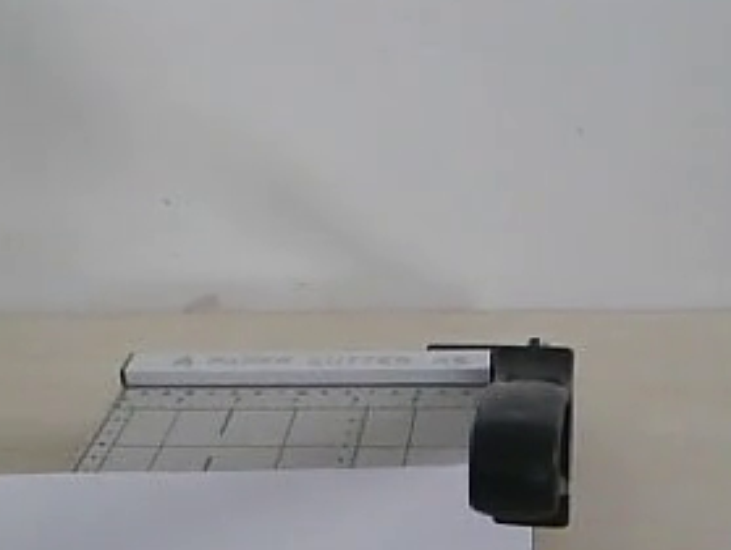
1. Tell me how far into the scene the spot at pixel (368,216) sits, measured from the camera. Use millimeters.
Roughly 702 mm.
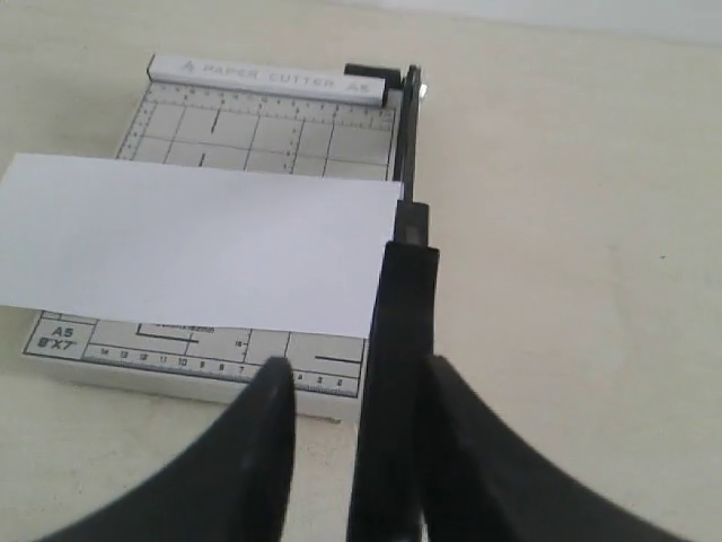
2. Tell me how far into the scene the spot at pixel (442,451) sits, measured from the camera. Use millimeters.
Roughly 93 mm.
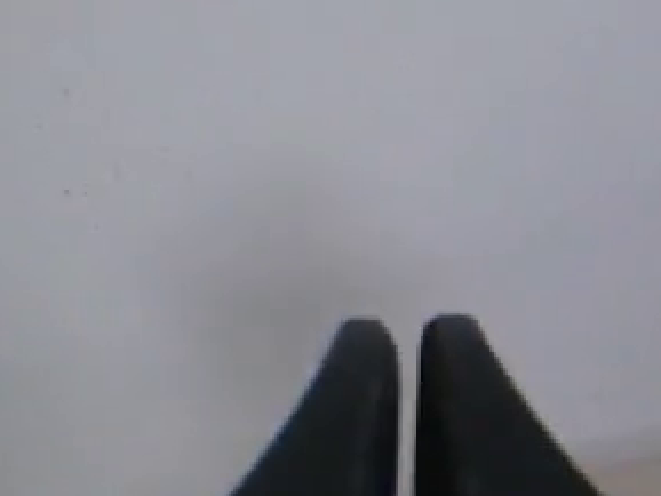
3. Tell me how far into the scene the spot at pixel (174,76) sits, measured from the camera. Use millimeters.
Roughly 736 mm.
